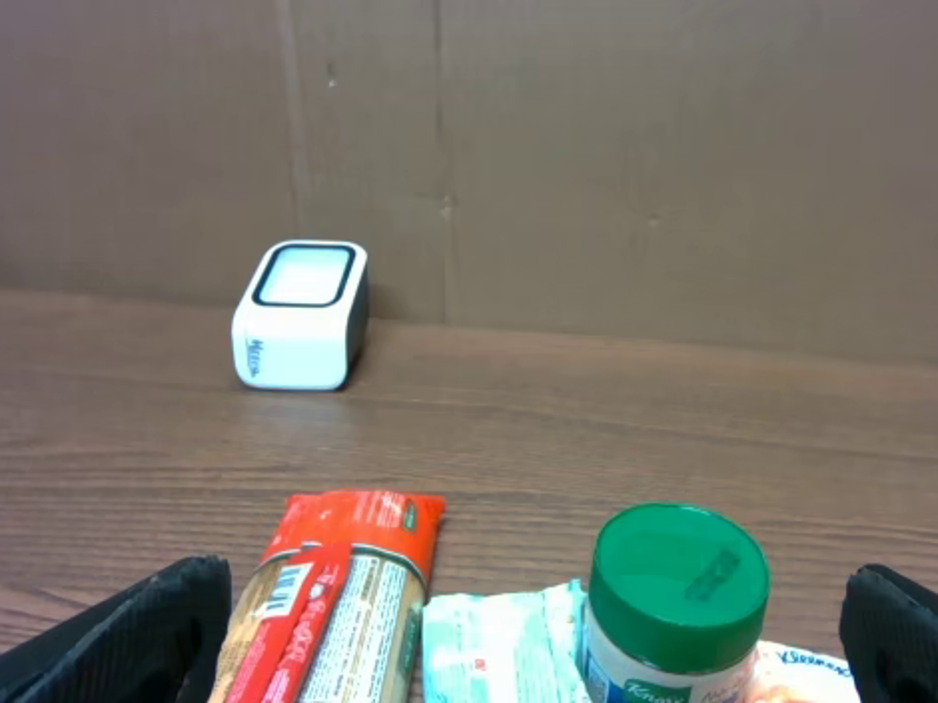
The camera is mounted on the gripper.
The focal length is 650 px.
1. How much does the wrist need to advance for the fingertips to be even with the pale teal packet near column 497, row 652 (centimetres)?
12.4 centimetres
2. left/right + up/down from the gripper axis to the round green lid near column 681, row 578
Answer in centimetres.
right 5.2 centimetres, down 9.7 centimetres
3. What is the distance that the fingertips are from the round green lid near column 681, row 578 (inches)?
6.0 inches
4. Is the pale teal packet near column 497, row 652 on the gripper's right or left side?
left
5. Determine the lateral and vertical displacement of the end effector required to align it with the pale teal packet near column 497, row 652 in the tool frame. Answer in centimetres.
left 1.7 centimetres, down 15.5 centimetres
